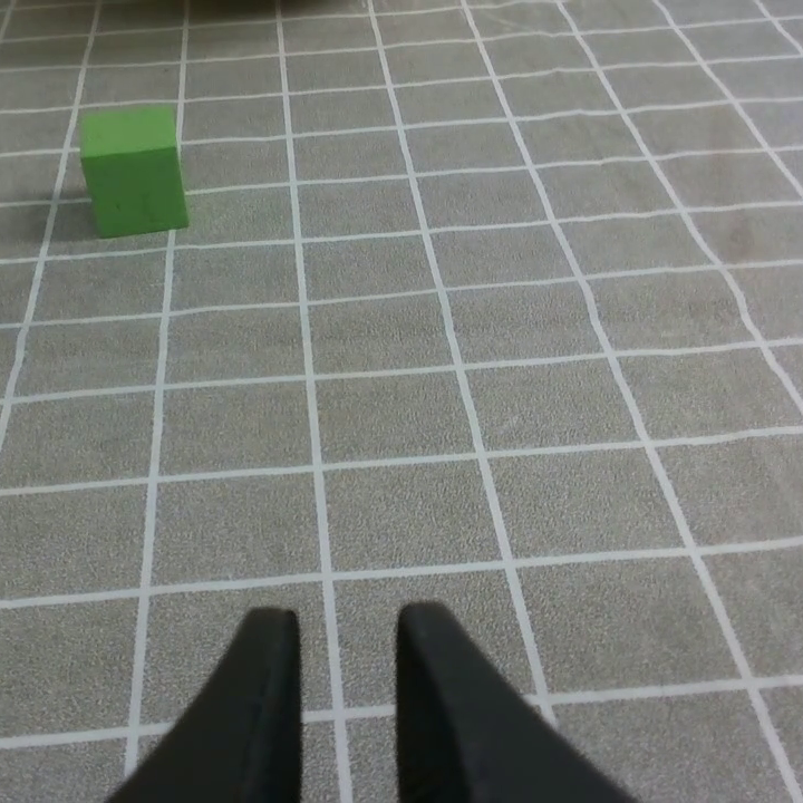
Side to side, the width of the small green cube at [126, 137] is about 33 mm.
